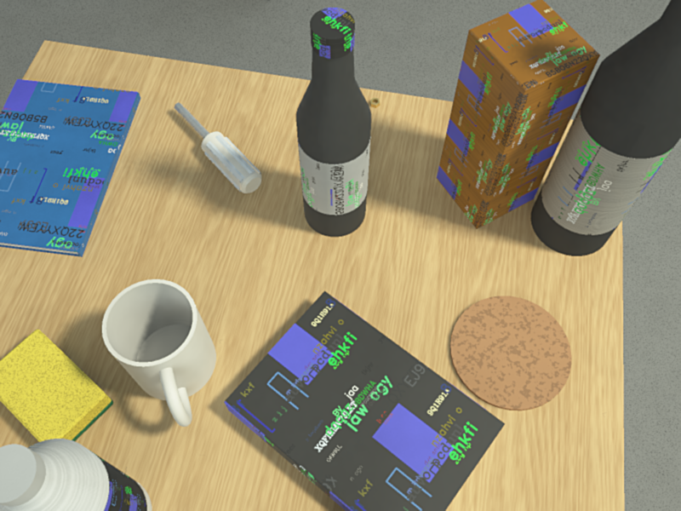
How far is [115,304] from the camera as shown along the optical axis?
0.500 meters

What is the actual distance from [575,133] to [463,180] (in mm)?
119

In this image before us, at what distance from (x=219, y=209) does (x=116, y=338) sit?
179mm

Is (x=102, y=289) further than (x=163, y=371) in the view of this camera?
Yes

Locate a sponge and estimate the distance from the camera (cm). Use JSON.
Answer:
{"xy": [49, 390], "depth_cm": 52.8}

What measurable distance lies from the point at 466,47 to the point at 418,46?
126.4 centimetres

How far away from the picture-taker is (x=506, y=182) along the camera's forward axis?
57.7 cm

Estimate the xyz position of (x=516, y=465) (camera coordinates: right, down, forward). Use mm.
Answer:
(140, 167, 525)

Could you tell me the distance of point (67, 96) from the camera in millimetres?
697

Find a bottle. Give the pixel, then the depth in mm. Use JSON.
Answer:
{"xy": [334, 129], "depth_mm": 495}

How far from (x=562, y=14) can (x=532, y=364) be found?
147.3 cm

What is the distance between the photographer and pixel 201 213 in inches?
25.15

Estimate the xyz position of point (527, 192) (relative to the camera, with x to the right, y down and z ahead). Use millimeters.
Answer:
(177, -59, 623)

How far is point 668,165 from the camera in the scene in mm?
1522

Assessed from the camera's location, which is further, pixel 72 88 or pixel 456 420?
pixel 72 88

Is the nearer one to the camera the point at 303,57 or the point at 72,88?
the point at 72,88

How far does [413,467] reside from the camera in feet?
1.641

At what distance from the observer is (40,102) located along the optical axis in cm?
69.3

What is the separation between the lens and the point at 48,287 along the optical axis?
601 mm
